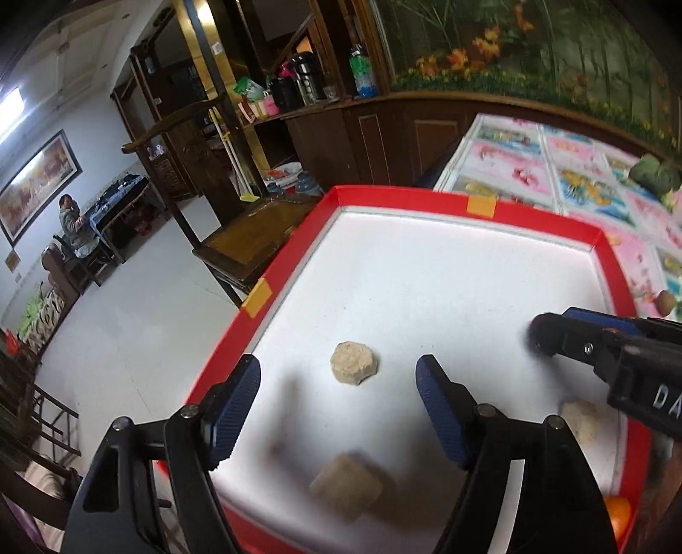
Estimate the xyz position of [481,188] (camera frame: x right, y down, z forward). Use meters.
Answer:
(0.163, -0.114, 0.252)

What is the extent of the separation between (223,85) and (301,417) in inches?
83.94

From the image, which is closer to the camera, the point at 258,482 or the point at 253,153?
the point at 258,482

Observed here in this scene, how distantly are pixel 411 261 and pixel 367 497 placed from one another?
158 millimetres

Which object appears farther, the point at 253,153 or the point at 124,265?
the point at 124,265

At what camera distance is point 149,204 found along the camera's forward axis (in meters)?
2.92

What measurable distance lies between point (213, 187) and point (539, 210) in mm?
973

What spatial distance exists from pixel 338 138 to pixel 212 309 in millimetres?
1193

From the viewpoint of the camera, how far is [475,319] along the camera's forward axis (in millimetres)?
149

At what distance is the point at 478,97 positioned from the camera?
2.683 feet

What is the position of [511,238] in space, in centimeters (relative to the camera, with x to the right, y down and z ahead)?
(14.8, -4.2, 18.7)

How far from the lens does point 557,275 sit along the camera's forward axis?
0.15 meters

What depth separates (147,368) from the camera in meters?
1.21

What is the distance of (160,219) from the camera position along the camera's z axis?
2982 millimetres

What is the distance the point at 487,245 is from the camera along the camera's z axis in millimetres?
187

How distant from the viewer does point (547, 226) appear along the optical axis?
0.555ft

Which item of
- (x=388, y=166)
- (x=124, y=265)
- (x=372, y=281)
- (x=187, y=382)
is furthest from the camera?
(x=124, y=265)

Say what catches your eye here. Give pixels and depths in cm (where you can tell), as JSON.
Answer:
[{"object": "wooden chair", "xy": [247, 247], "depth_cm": 79.6}, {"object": "orange fruit", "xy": [618, 516]}, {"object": "red-rimmed white tray", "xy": [383, 192], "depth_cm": 22.7}]
